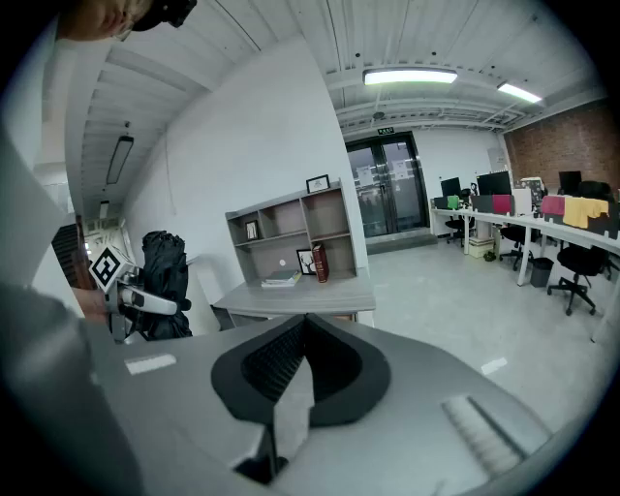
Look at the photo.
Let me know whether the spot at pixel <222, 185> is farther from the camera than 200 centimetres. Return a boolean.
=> false
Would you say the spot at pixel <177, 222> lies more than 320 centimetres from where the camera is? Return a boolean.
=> false
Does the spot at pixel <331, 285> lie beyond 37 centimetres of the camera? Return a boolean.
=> true
